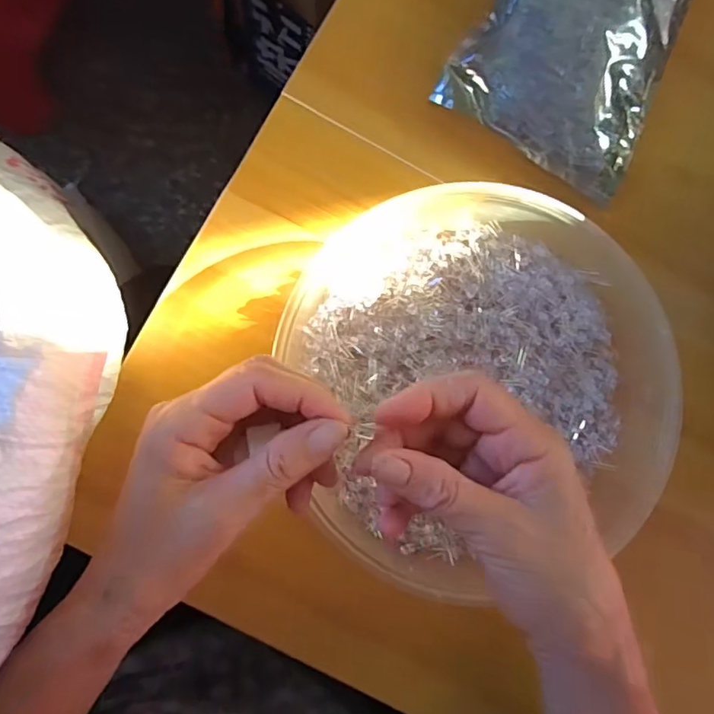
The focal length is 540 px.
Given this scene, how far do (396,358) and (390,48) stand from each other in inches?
7.80

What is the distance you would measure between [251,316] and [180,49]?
2.482 feet

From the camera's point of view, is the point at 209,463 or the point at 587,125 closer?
the point at 209,463

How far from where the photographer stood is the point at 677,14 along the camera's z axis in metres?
0.363

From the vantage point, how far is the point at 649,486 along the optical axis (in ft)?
1.022

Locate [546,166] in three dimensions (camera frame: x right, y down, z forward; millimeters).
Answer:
(121, -121, 346)

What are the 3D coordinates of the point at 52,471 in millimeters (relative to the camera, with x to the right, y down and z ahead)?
(-118, 44, 211)

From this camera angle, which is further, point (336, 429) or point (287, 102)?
point (287, 102)

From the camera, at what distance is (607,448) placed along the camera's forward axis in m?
0.336

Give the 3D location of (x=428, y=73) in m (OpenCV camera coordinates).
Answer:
(0.046, -0.180, 0.345)

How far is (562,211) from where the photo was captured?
0.311m

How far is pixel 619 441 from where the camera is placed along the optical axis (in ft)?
1.097

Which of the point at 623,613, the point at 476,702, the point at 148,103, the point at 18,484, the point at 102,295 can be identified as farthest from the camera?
the point at 148,103

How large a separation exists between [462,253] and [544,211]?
52mm

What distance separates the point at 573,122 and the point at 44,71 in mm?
720

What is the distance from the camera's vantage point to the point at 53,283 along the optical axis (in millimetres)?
247

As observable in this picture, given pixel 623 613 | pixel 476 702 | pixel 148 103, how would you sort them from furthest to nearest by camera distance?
pixel 148 103 > pixel 476 702 > pixel 623 613

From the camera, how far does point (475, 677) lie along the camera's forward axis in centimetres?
31.6

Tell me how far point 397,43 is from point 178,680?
437 mm

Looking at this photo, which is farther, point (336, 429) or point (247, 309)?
point (247, 309)

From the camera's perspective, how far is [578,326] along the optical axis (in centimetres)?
33.7

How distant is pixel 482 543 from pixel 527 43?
0.296m

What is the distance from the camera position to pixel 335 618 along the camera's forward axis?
318 millimetres
